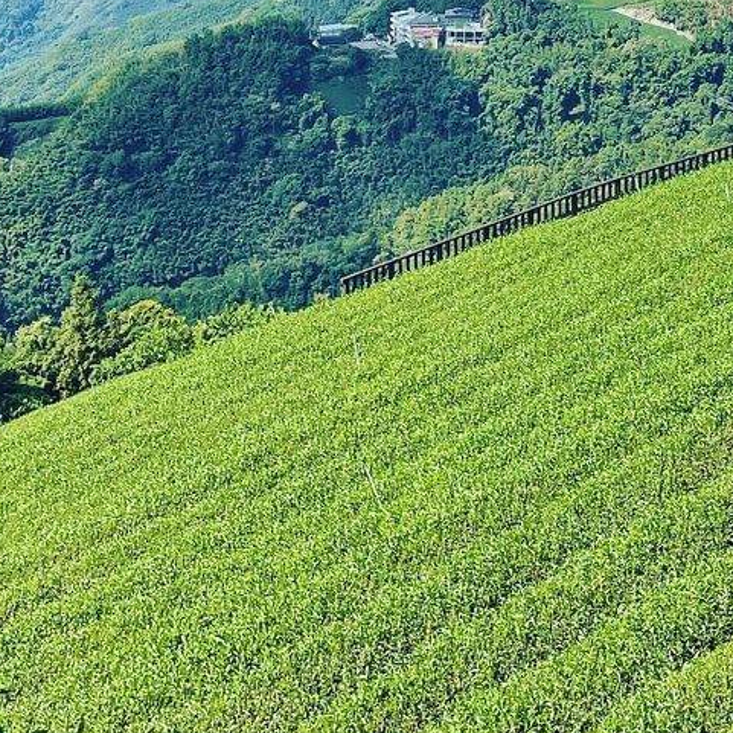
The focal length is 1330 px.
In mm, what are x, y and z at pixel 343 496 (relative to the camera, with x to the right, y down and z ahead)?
(-258, 1583, 16868)

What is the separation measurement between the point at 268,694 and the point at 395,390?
316 inches

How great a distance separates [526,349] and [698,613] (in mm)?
8805

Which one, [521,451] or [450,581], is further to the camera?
[521,451]

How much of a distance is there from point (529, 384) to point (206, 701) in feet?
24.8

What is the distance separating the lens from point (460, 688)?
39.3ft

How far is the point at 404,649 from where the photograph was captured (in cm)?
1295

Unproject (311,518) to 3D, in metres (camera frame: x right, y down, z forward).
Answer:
(-0.63, 1.81, 16.46)

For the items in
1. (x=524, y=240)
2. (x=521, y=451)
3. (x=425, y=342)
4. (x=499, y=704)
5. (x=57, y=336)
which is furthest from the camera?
(x=57, y=336)

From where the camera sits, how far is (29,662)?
14.8m

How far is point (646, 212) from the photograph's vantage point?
26.7 m

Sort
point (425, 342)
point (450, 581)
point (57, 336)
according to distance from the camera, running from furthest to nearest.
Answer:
point (57, 336)
point (425, 342)
point (450, 581)

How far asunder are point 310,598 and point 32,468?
936 centimetres

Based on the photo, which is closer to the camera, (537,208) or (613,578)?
(613,578)

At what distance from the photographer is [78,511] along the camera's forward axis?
19336 millimetres

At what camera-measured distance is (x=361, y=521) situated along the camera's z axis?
625 inches

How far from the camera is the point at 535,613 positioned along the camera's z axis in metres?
12.8

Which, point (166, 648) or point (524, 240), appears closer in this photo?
point (166, 648)

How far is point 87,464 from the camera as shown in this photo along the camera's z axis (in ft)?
70.6

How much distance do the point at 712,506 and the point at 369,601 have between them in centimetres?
368

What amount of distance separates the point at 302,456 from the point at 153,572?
10.0 feet

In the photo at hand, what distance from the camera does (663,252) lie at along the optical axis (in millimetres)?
23406

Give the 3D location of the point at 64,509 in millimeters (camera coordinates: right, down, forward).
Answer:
(-4187, 1967, 19567)
